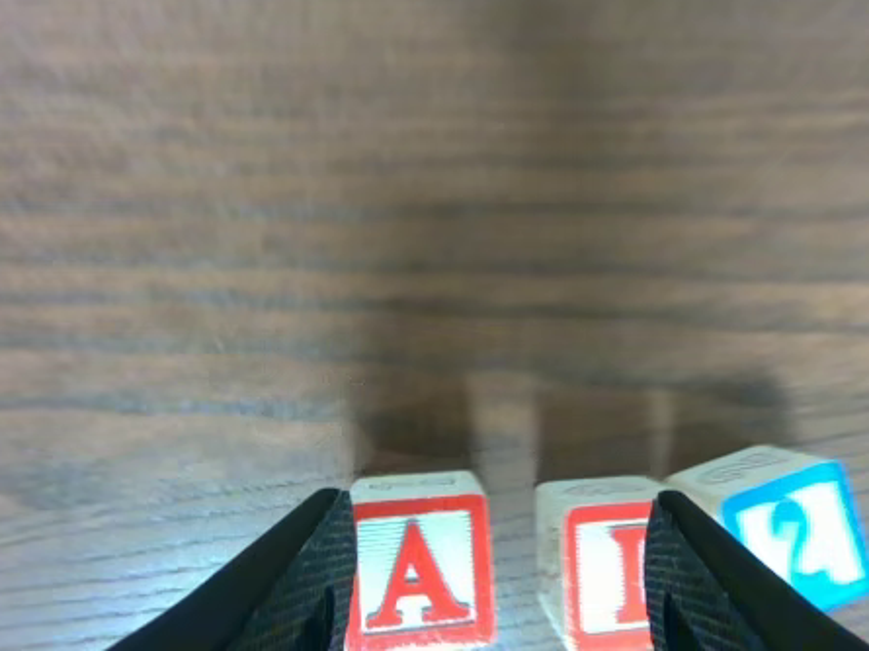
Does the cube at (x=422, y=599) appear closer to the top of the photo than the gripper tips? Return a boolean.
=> False
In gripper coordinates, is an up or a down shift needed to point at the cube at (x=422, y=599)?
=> Down
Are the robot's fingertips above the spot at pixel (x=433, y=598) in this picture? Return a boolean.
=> True
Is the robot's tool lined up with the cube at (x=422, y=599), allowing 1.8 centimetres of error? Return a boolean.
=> False
